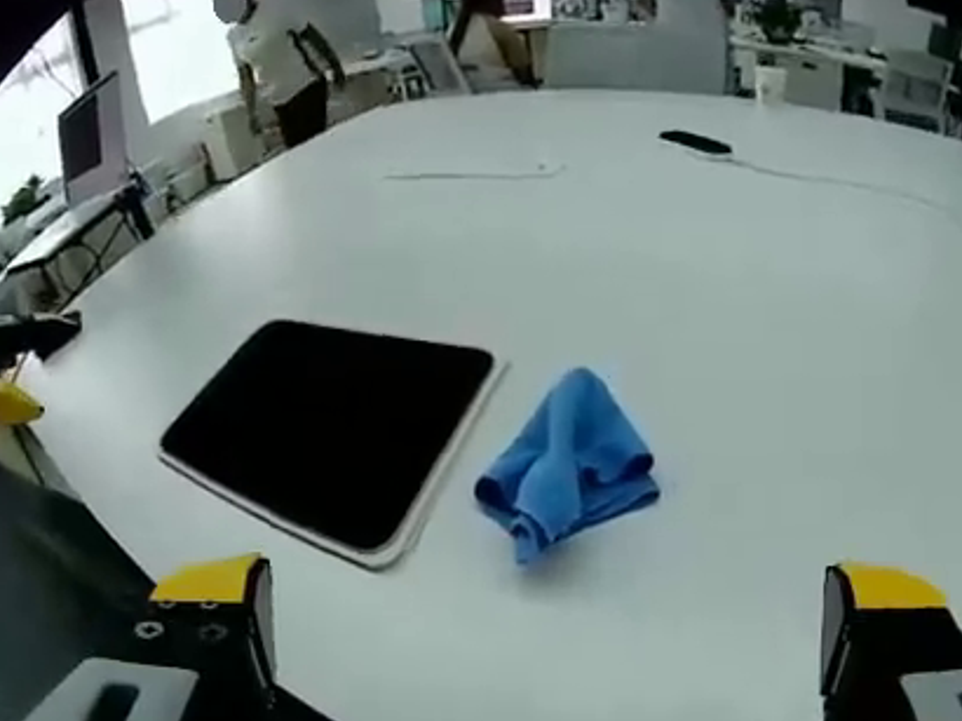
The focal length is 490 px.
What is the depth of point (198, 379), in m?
0.350
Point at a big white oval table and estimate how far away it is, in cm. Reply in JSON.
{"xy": [871, 365], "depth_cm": 27.2}
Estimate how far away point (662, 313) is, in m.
0.341
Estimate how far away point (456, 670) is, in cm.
17.4
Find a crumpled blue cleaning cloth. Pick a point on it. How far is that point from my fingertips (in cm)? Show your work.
Where the fingertips would meet: at (561, 547), depth ≈ 12.8 cm
Crumpled blue cleaning cloth: at (566, 463), depth ≈ 22.8 cm
Ahead = object depth − fingertip depth = 22.8 − 12.8 = 10.0 cm
Right of the fingertips ≈ 1.0 cm
Down from the fingertips ≈ 0.0 cm
Straight-line distance = √(ahead² + right² + down²) = √(10.0² + 1.0² + 0.0²) = 10.0 cm
